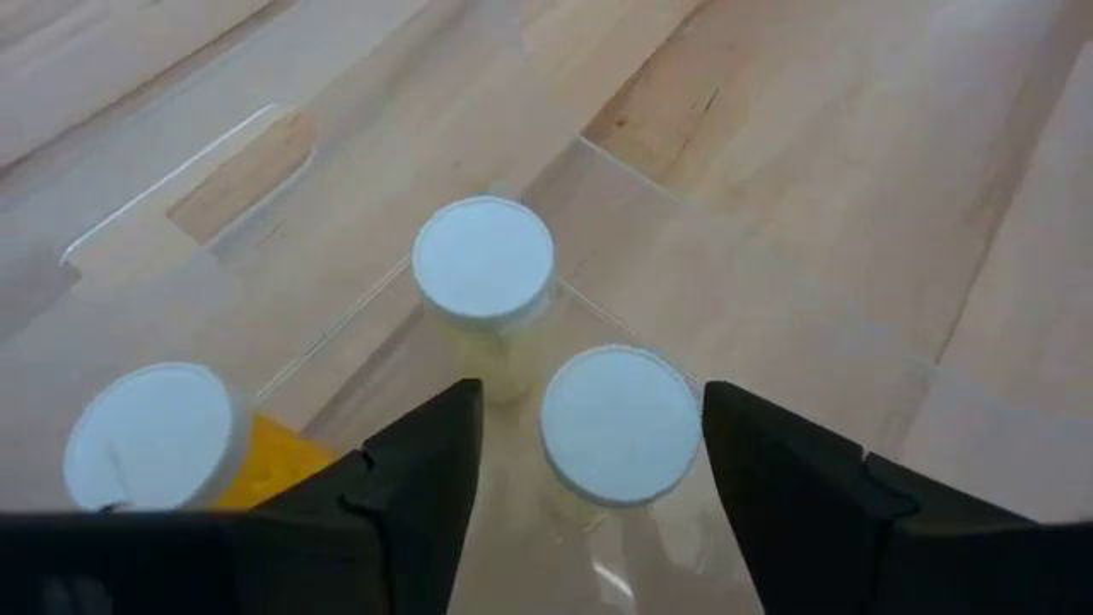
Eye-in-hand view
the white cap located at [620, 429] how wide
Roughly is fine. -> 3 cm
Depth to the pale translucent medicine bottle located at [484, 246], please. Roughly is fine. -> 10 cm
